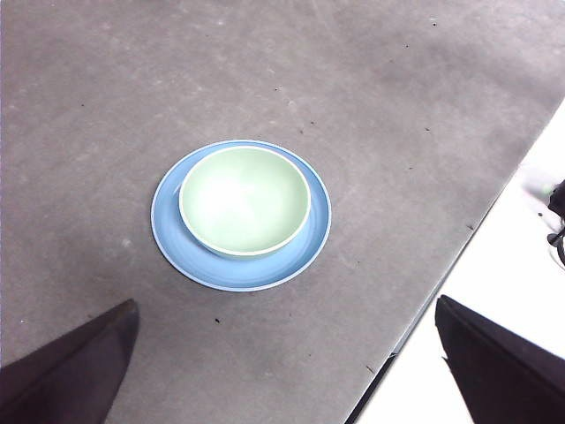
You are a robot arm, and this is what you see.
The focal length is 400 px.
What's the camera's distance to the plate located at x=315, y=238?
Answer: about 45.5 centimeters
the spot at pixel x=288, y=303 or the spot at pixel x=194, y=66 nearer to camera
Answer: the spot at pixel x=288, y=303
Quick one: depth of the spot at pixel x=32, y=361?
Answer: about 8.6 centimeters
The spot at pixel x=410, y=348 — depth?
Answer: about 40.9 centimeters
